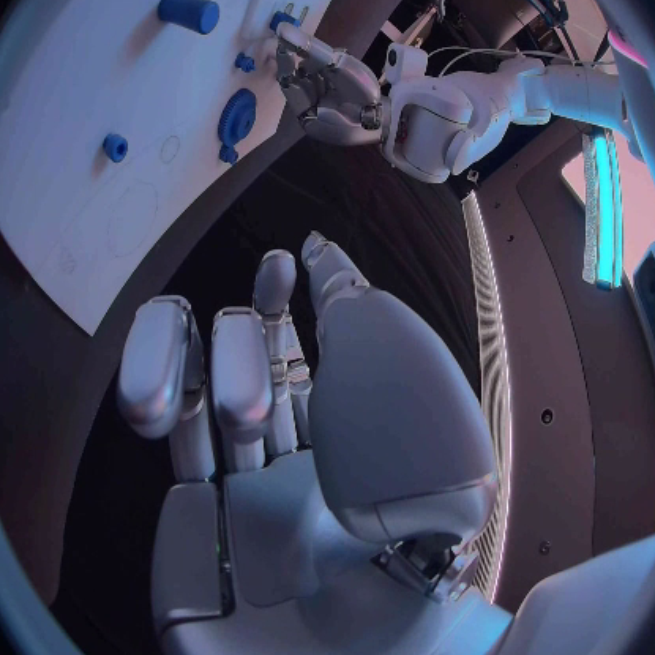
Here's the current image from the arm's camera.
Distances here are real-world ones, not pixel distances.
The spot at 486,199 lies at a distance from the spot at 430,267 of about 1.98 m.
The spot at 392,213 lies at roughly 1.17 m from the camera.
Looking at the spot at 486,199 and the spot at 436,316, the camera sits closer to the spot at 436,316.
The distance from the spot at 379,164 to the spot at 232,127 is 1.39 m.
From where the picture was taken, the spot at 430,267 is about 1.26 m away.
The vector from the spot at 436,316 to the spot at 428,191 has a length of 1.18 m.
